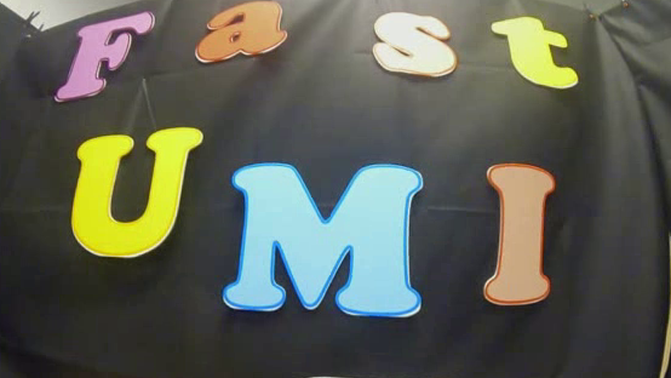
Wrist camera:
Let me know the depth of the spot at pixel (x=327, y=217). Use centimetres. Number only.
66.5
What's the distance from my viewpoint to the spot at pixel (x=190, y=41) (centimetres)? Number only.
84.1
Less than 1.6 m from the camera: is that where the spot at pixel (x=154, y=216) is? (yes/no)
Yes
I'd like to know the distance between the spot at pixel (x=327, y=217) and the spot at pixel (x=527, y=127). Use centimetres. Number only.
46.5
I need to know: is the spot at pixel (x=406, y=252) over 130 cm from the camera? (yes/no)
No
